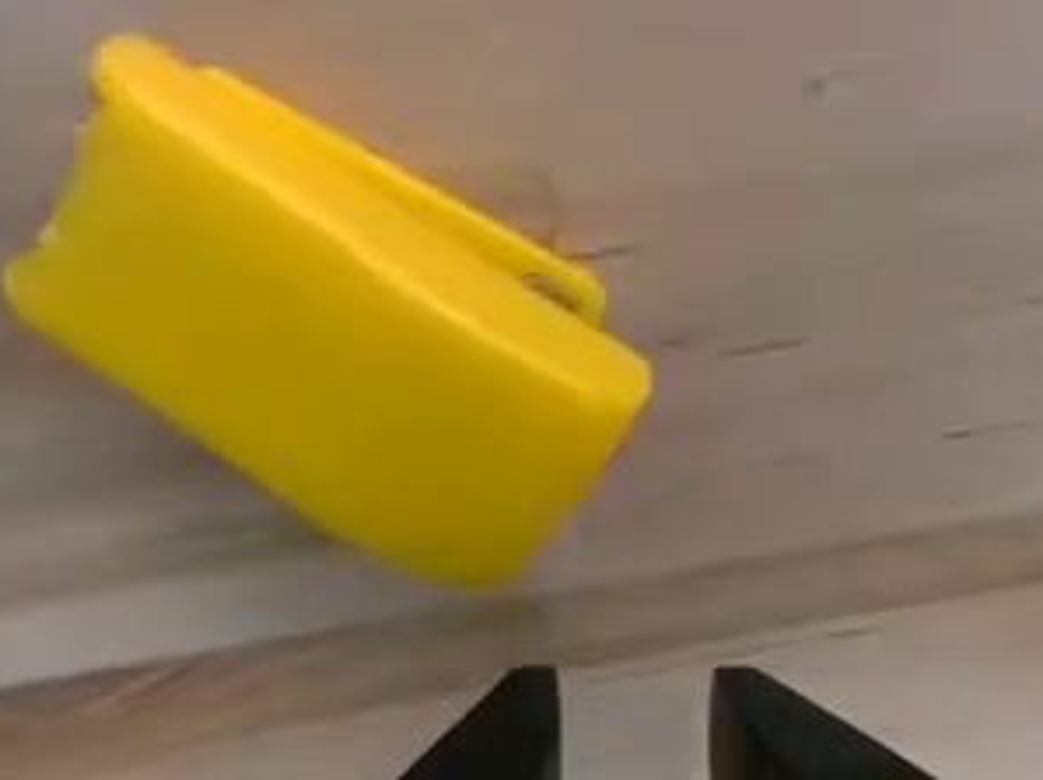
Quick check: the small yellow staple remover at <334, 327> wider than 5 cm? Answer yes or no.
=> no
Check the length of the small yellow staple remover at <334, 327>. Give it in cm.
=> 3.6 cm
